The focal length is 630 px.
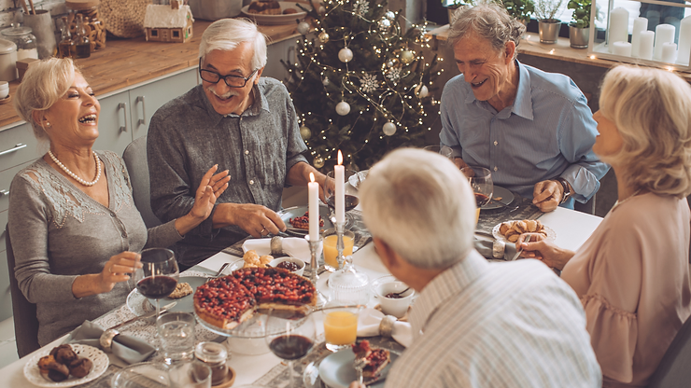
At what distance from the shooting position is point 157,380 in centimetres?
136

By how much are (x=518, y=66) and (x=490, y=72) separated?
0.17 meters

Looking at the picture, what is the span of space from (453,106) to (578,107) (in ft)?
1.71

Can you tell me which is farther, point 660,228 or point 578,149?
point 578,149

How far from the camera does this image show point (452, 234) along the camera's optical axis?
1.03 metres

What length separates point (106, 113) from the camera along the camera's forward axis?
3.36 meters

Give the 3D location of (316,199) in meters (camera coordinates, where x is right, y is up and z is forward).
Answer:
(-0.07, -0.01, 1.60)

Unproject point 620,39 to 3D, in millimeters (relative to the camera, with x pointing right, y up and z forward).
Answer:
(1530, 860, 3521)

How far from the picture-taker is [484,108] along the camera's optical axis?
8.57 ft

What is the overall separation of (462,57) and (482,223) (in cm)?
70

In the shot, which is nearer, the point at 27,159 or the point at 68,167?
the point at 68,167

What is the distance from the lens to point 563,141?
2500mm

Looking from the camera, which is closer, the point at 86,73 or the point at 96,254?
the point at 96,254

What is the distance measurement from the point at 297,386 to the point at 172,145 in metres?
1.21

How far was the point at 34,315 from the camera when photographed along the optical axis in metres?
1.90

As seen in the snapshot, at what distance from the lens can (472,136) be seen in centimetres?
267

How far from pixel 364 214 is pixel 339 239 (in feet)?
2.37

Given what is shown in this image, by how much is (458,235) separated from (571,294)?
29 cm

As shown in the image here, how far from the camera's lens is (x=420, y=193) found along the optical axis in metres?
1.00

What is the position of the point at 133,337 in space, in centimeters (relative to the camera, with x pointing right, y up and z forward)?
(-50, -34, 149)

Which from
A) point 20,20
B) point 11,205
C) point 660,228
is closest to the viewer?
point 660,228

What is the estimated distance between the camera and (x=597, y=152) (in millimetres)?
1722

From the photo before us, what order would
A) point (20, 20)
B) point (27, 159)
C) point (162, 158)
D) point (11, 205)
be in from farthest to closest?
1. point (20, 20)
2. point (27, 159)
3. point (162, 158)
4. point (11, 205)
